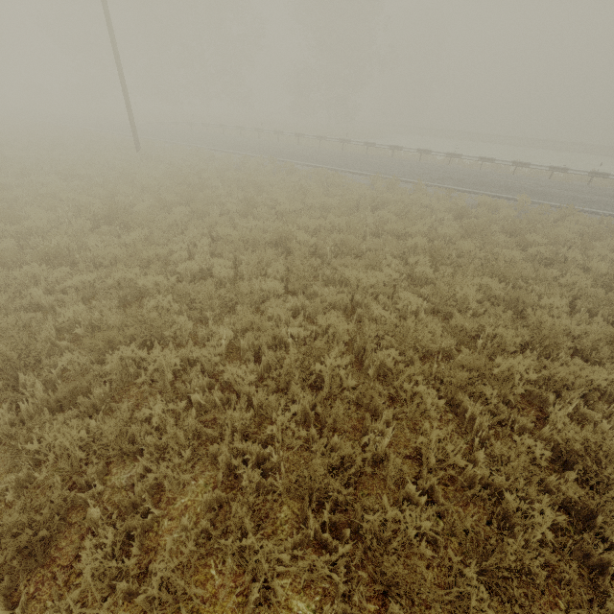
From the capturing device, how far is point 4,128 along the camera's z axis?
22.2 meters

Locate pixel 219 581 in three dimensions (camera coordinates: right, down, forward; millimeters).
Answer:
(-772, 2418, 2701)

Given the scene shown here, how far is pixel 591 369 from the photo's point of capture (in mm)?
4883

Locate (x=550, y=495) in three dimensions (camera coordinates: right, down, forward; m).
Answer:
(2.53, 1.96, 3.20)

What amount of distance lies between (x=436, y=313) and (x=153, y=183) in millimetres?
11102

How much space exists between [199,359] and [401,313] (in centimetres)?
388

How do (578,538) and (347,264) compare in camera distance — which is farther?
(347,264)

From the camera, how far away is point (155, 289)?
18.9 feet

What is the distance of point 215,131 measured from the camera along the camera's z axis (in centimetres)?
3003

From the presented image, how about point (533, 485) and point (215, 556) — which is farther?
point (533, 485)

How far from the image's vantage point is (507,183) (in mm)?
16375

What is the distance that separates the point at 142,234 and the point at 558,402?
349 inches

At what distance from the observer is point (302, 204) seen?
11516 millimetres

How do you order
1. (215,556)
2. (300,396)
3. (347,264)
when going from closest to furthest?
(215,556)
(300,396)
(347,264)

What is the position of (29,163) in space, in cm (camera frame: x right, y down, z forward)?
(-1272, -657, 1405)

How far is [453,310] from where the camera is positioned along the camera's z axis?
6207mm

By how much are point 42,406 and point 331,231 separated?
7.85 m

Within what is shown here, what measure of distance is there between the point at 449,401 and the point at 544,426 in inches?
49.8

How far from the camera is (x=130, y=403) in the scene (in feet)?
13.2

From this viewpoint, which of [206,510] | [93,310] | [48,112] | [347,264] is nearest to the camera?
[206,510]

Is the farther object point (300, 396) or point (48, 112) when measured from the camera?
point (48, 112)

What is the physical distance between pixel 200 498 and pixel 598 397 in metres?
5.90
